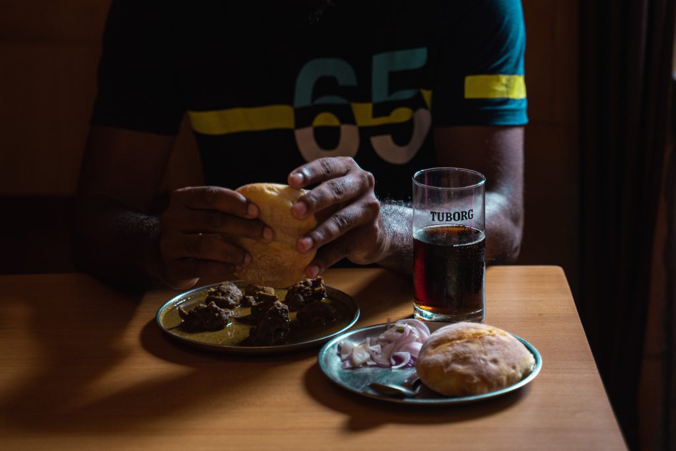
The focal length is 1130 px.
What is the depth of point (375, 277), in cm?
125.2
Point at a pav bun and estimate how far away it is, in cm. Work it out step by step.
Position in the image: (473, 360)
Endpoints: (416, 362), (533, 358)
Size in the image = sqrt((533 - 416)**2 + (362 - 358)**2) = 117 px
Actual size ~ 9.9 cm
Depth = focal length * actual size / size in the image = 1130 * 9.9 / 117 = 95.6 cm
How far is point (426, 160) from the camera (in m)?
1.561
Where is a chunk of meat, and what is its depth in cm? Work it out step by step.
Position in the image: (204, 317)
Endpoints: (181, 318), (232, 316)
Size in the image = sqrt((232 - 181)**2 + (318 - 316)**2) = 51 px
Actual size ~ 4.9 cm
Depth = focal length * actual size / size in the image = 1130 * 4.9 / 51 = 108.6 cm
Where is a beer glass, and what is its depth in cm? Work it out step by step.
Position in the image: (449, 245)
Endpoints: (448, 168), (451, 320)
Size in the image = sqrt((451 - 448)**2 + (320 - 168)**2) = 152 px
Actual size ~ 14.5 cm
Depth = focal length * actual size / size in the image = 1130 * 14.5 / 152 = 107.8 cm
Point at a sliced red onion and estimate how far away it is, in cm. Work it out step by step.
Position in the image: (387, 346)
Endpoints: (340, 360), (429, 334)
Size in the image = sqrt((429 - 340)**2 + (360 - 334)**2) = 93 px
Actual size ~ 8.2 cm
Depth = focal length * actual size / size in the image = 1130 * 8.2 / 93 = 99.6 cm
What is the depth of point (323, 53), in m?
1.524
